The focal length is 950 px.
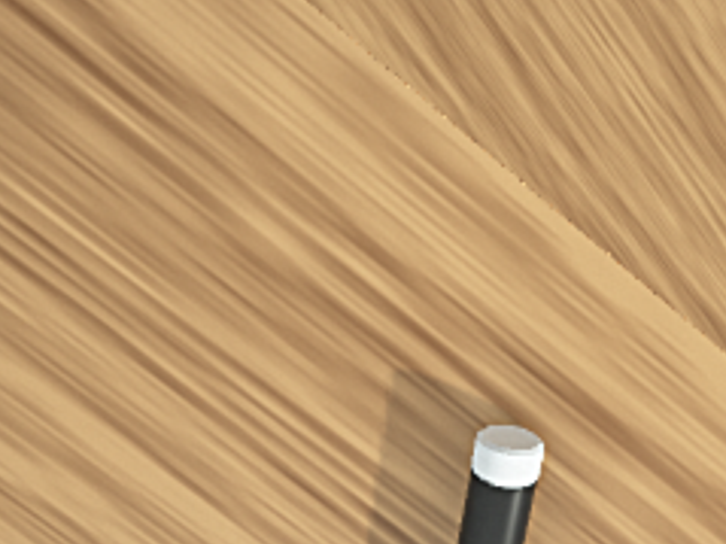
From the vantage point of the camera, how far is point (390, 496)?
213 millimetres

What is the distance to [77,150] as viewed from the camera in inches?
8.48

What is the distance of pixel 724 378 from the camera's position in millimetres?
186

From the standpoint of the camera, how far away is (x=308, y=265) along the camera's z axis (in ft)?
0.68

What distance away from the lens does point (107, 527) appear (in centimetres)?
23.4

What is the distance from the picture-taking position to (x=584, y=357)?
0.19m

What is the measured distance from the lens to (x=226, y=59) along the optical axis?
0.663ft
